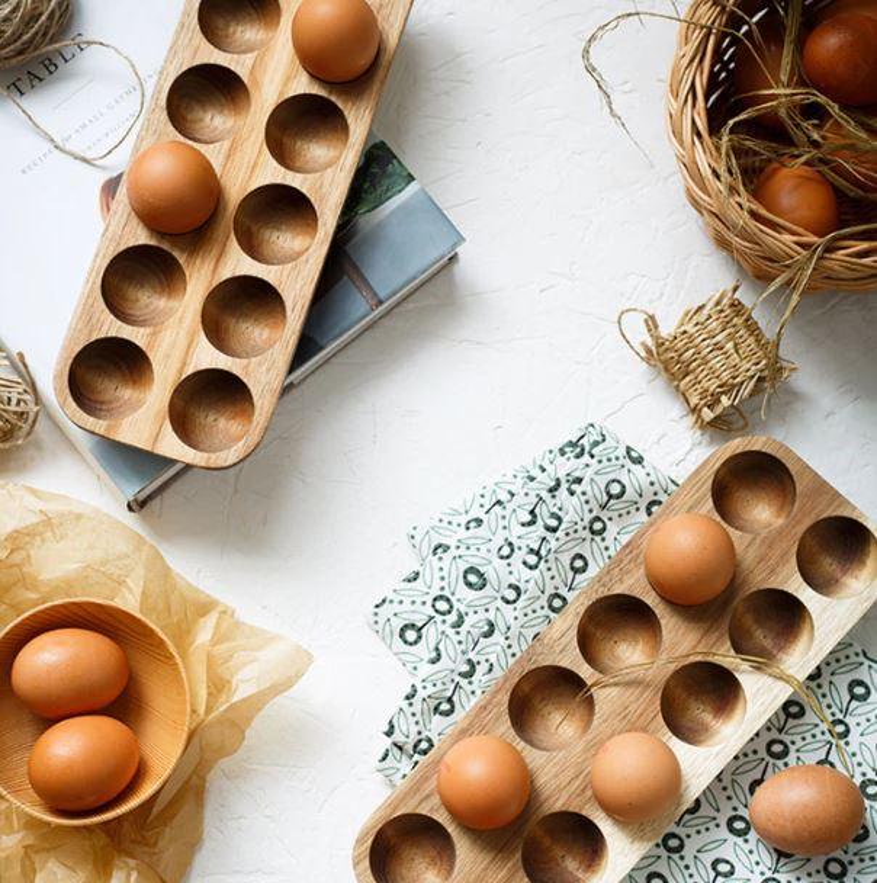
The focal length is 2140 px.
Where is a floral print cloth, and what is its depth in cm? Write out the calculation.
Position in the image: (529, 586)
Opposite edges: (429, 525), (873, 860)
Size in pixels = √((873 − 429)² + (860 − 525)²) = 556 px
Real size ≈ 28.5 cm
Distance from the camera = focal length × real size ÷ size in pixels = 2140 × 28.5 ÷ 556 = 109.7 cm
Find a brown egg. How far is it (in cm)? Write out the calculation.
Position in the image: (68, 673)
Opposite edges: (12, 680), (127, 665)
Size in pixels = √((127 − 12)² + (680 − 665)²) = 116 px
Real size ≈ 5.6 cm
Distance from the camera = focal length × real size ÷ size in pixels = 2140 × 5.6 ÷ 116 = 103.3 cm
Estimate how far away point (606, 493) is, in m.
1.104
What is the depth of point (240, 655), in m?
1.091
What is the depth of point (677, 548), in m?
1.033
